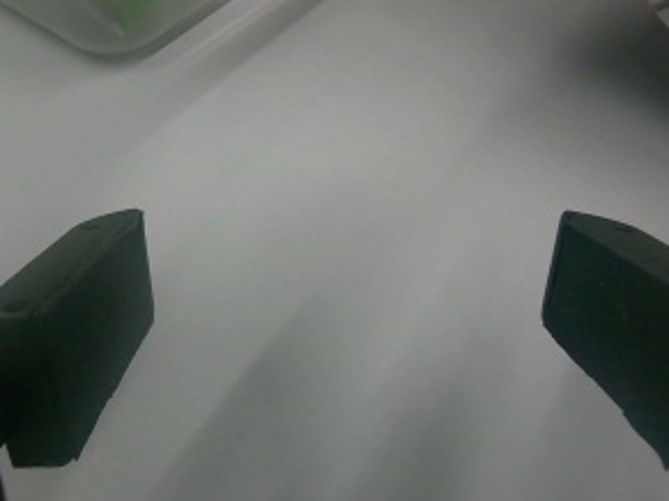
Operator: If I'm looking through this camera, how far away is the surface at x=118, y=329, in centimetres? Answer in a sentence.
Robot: Seen from the camera, the surface at x=118, y=329 lies at a depth of 8.3 cm.
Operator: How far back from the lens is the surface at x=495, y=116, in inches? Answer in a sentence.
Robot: The surface at x=495, y=116 is at a depth of 7.1 in.
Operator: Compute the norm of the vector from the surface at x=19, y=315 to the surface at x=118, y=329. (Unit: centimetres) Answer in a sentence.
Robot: From the surface at x=19, y=315 to the surface at x=118, y=329 it is 2.2 cm.
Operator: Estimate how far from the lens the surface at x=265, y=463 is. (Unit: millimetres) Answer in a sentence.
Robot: The camera is separated from the surface at x=265, y=463 by 114 mm.
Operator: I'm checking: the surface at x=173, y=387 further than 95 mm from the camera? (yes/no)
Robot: Yes.
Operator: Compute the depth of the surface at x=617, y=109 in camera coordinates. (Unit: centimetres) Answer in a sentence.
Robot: The surface at x=617, y=109 lies at roughly 18.4 cm from the camera.
